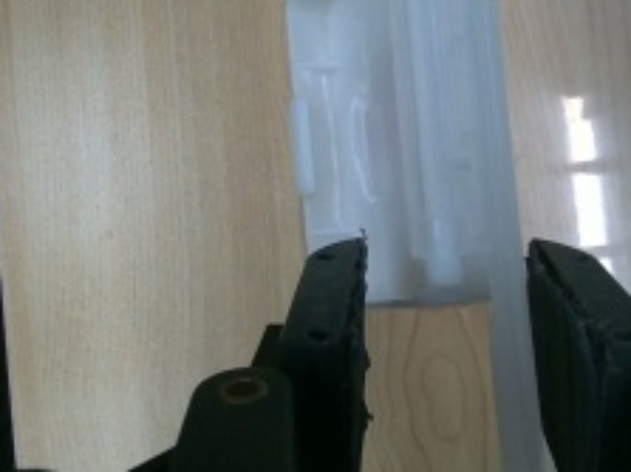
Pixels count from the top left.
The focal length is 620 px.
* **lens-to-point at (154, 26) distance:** 0.194 metres
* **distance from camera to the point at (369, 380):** 0.174 metres
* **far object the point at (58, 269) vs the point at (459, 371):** the point at (58, 269)
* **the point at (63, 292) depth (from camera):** 0.194 metres
